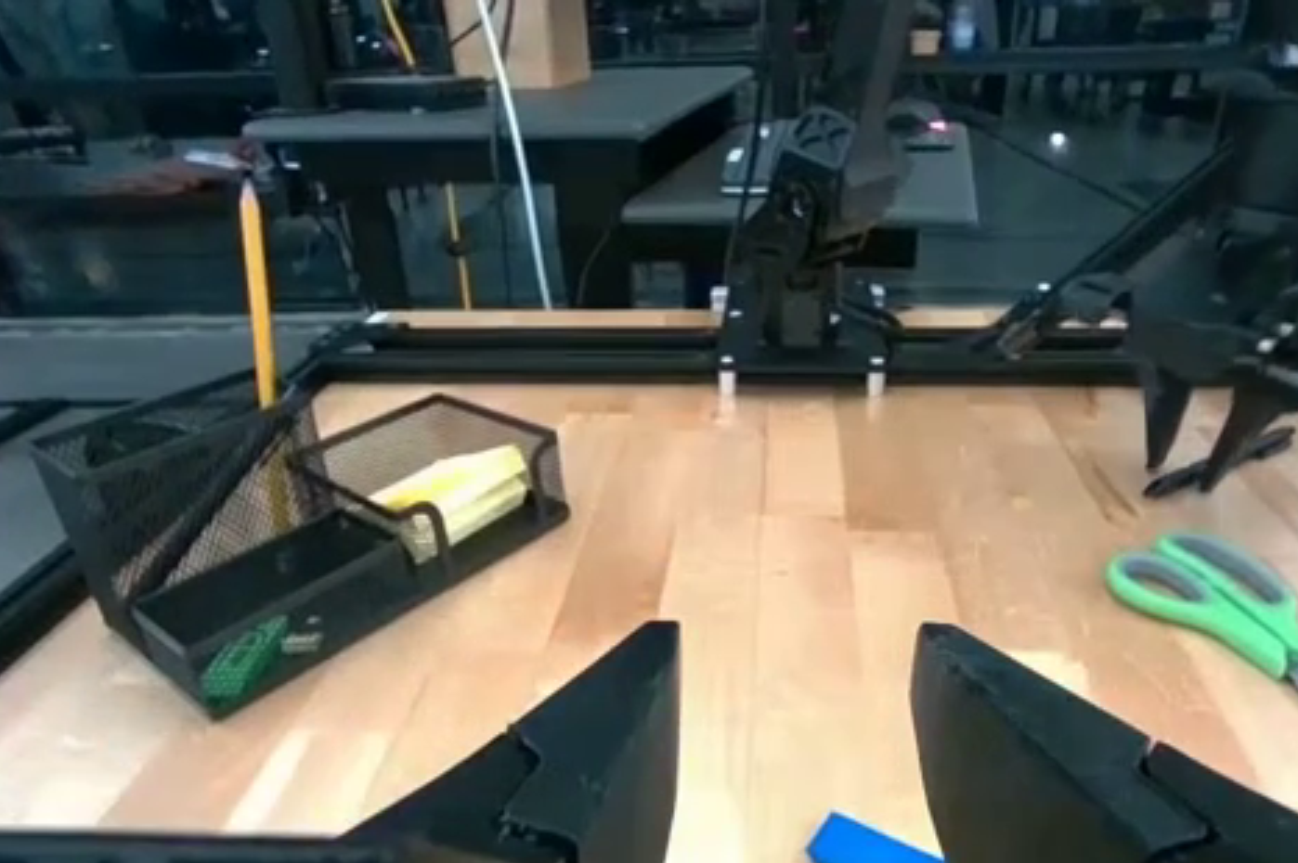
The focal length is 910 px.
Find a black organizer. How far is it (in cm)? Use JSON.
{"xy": [249, 566], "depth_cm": 42.0}
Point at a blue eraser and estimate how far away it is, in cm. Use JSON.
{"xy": [862, 858], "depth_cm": 29.8}
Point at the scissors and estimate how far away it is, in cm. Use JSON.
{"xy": [1190, 583], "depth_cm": 41.9}
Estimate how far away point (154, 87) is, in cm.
302.7
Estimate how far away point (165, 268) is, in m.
3.279
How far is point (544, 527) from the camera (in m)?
0.490
